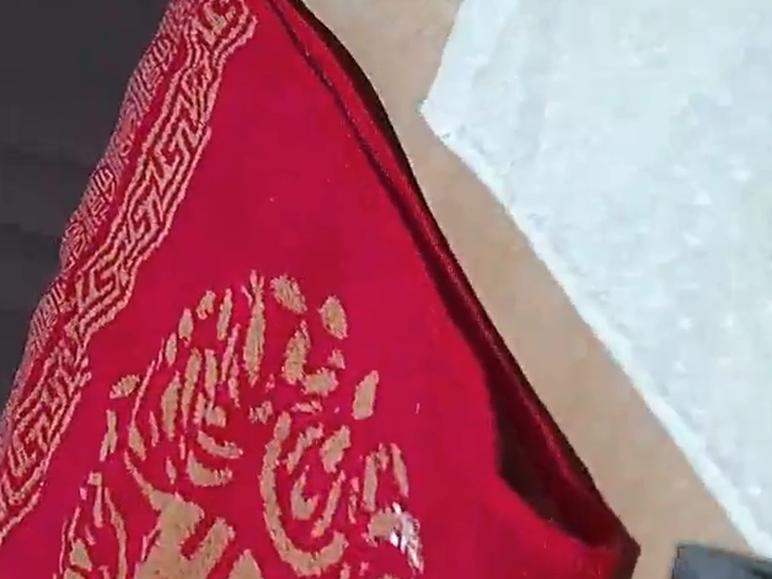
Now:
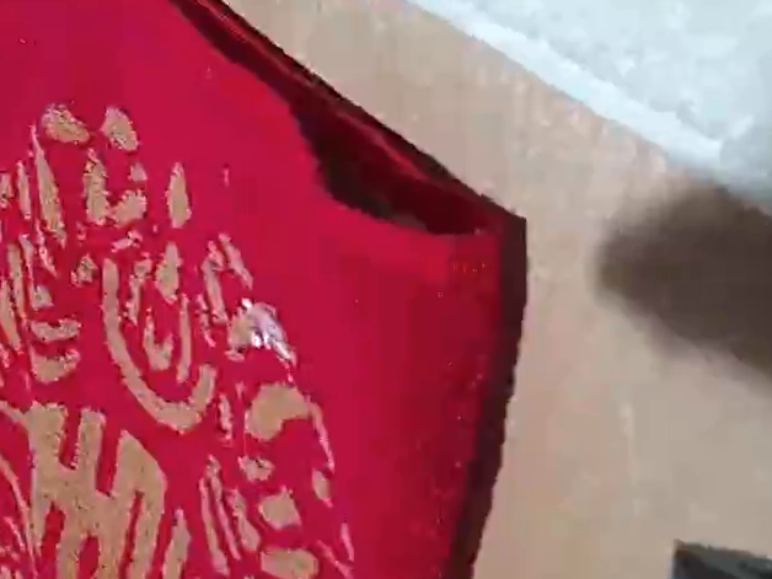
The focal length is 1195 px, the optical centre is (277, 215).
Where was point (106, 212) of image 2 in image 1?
[298, 376]
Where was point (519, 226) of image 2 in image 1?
[634, 551]
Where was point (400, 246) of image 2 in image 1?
[537, 531]
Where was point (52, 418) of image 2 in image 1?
[187, 513]
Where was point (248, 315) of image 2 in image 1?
[394, 516]
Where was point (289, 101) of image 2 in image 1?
[486, 372]
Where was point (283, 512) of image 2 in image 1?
out of view
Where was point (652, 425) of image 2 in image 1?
out of view
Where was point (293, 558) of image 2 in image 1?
out of view
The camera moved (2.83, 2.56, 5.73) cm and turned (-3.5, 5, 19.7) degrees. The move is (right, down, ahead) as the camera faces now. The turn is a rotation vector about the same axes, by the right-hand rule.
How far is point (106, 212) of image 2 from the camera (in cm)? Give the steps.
Same point in image 1: (298, 376)
Lens distortion: small
Corrected for the turn = (298, 376) rotated by (3.5, -5, -19.7) degrees = (236, 305)
Parallax in x = 236 - 106 = 130 px
Pixels from centre = 236 - 277 = -41 px
Depth = (focal length * move right - pixels from centre * move ahead) / parallax = (1195 * 2.83 - (-41) * 5.73) / 130 = (3381.85 - (-234.93)) / 130 = 3616.78 / 130 = 27.8 cm
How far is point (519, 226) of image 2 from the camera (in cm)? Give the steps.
Same point in image 1: (634, 551)
Lens distortion: small
Corrected for the turn = (634, 551) rotated by (3.5, -5, -19.7) degrees = (597, 351)
Parallax in y = 351 - 226 = 125 px
Pixels from centre = 351 - 215 = 136 px
Depth = (focal length * move down - pixels from centre * move ahead) / parallax = (1195 * 2.56 - 136 * 5.73) / 125 = (3059.2 - 779.28) / 125 = 2279.92 / 125 = 18.2 cm
